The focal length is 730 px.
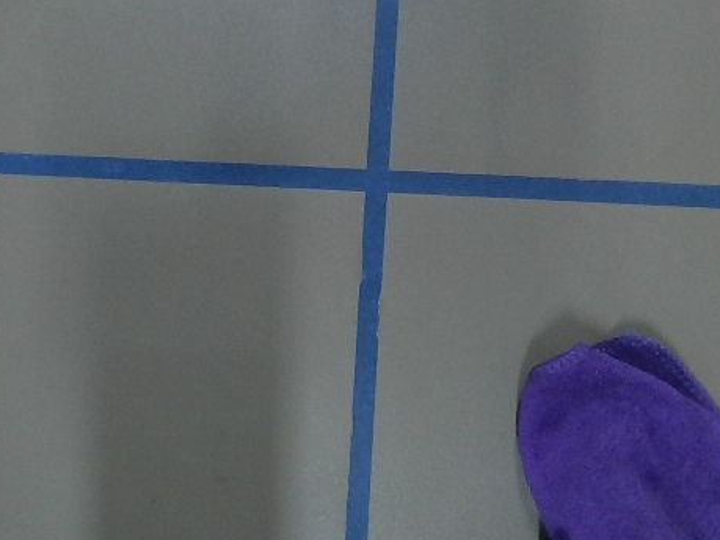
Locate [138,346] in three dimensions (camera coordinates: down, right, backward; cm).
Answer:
(3.5, -10.1, -32.6)

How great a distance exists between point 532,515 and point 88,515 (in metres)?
0.201

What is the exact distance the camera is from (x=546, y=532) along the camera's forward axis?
33.2cm

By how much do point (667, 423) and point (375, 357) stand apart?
12.5 centimetres

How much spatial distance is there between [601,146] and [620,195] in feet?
0.075

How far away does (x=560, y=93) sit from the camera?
1.058 feet

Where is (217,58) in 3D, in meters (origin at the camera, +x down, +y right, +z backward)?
(-0.095, -0.064, -0.321)

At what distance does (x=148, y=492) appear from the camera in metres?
0.329

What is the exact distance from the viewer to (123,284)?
32.5 cm

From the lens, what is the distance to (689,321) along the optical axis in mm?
328

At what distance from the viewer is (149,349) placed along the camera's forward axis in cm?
32.6

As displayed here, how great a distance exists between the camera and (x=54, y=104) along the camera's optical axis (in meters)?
0.322

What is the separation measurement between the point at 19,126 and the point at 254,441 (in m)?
0.180

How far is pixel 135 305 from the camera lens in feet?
1.068

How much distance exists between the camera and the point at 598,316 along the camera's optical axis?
1.076 ft

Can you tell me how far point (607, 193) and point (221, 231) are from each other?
171 mm

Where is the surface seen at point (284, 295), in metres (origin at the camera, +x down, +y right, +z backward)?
(0.012, -0.034, -0.326)

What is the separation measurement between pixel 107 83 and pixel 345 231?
0.420ft
